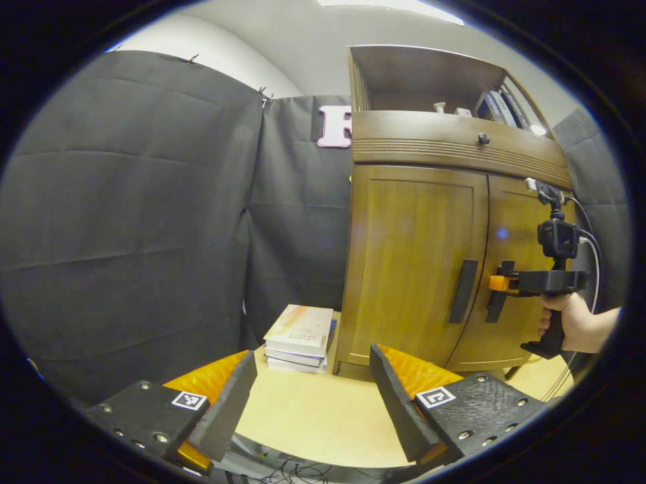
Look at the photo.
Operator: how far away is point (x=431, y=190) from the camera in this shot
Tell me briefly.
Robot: From the lens, point (x=431, y=190) is about 0.401 m away.
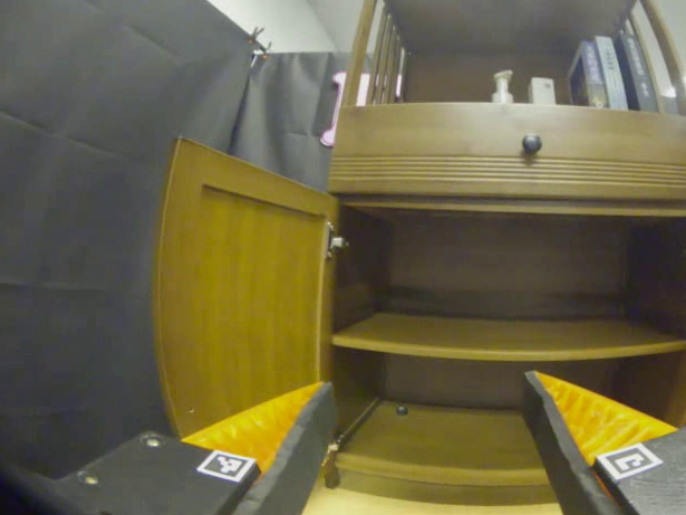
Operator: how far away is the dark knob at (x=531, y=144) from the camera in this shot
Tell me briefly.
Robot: From the lens, the dark knob at (x=531, y=144) is about 0.411 m away.
